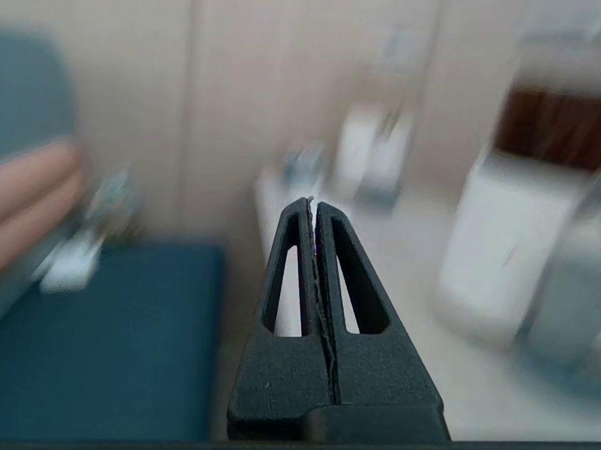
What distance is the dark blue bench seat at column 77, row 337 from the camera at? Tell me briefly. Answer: Roughly 89.1 centimetres.
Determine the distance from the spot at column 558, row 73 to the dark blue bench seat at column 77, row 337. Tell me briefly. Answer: Close to 100.6 centimetres.
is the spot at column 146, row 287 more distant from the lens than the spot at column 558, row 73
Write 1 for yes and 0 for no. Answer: 1
